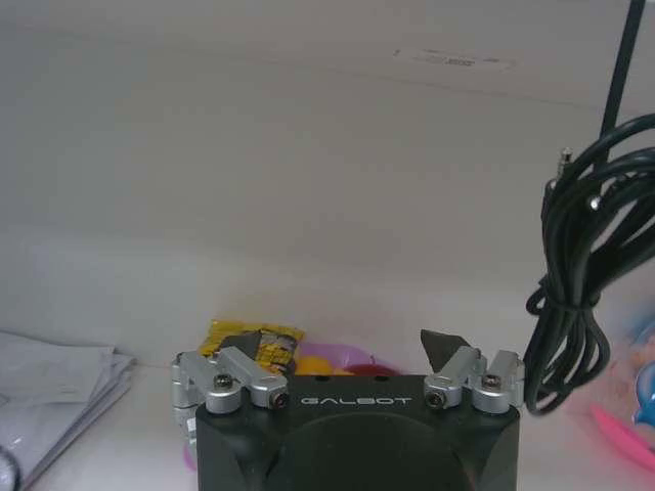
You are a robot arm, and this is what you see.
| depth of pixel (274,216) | 468 millimetres. |
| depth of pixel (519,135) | 438 millimetres. |
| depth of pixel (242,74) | 433 millimetres. |
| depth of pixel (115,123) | 441 millimetres. |
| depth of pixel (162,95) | 436 millimetres. |
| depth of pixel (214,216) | 468 millimetres. |
